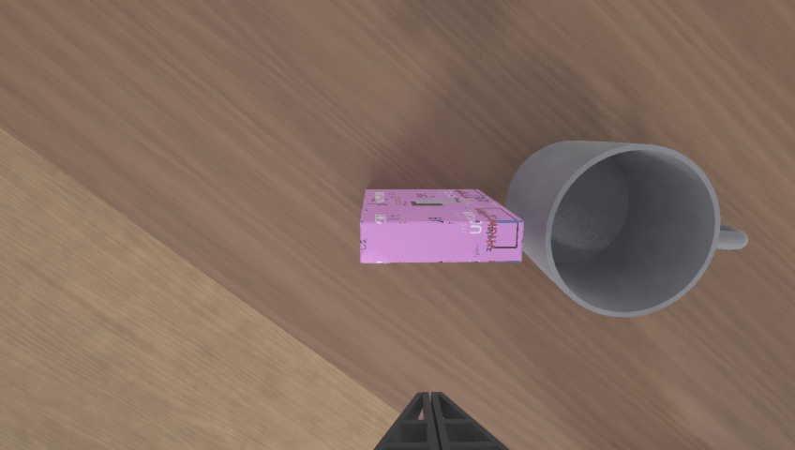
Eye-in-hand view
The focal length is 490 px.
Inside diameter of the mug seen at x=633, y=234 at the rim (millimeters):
84
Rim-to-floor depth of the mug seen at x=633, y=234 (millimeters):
83
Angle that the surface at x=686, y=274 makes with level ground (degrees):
89
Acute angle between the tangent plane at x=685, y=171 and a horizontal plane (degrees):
89
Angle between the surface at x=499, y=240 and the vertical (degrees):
90
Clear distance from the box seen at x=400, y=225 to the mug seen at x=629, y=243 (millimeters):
17
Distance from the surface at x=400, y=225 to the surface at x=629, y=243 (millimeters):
177
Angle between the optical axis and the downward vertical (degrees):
12
